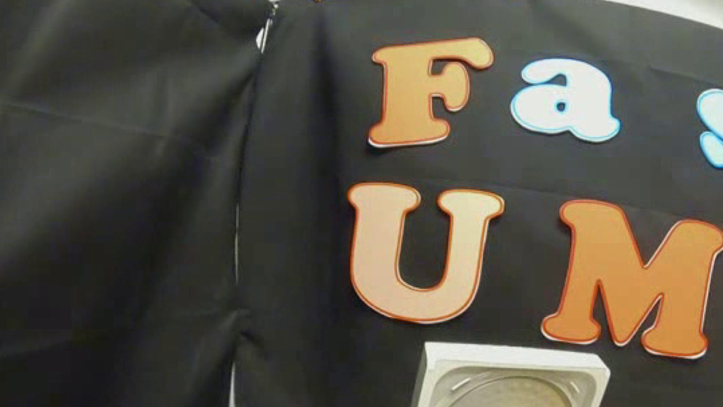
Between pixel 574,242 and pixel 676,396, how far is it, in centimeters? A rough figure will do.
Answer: 43
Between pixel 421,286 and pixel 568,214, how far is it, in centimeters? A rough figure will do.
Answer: 34
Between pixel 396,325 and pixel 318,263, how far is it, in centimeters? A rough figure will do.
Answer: 24
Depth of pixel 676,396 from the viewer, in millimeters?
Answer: 604
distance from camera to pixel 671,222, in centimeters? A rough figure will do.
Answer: 71
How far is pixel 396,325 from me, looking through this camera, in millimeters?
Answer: 858
